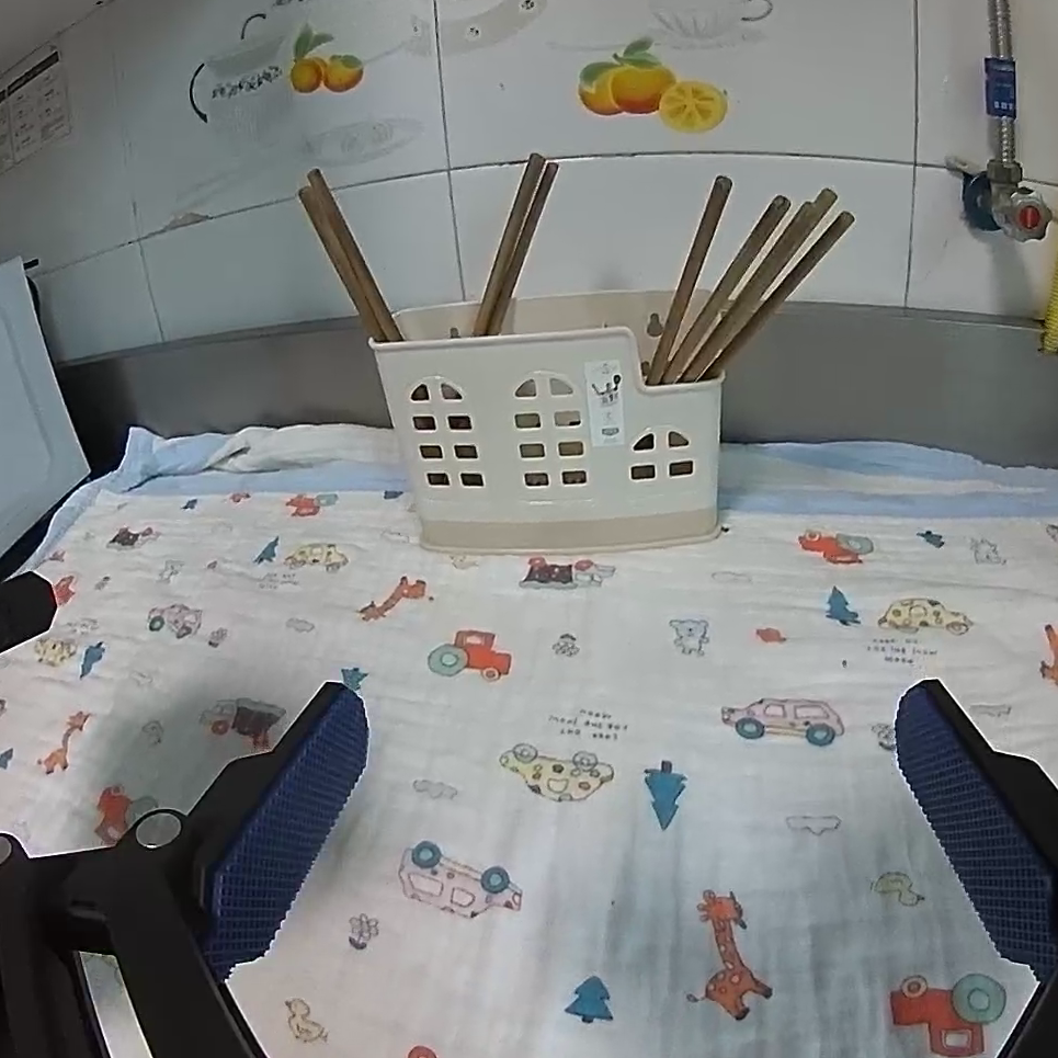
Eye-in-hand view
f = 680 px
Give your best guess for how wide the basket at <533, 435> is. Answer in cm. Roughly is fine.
19
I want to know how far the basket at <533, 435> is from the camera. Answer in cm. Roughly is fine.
37
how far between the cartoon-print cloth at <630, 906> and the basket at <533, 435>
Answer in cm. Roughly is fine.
25
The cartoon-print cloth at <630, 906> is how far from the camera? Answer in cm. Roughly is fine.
22
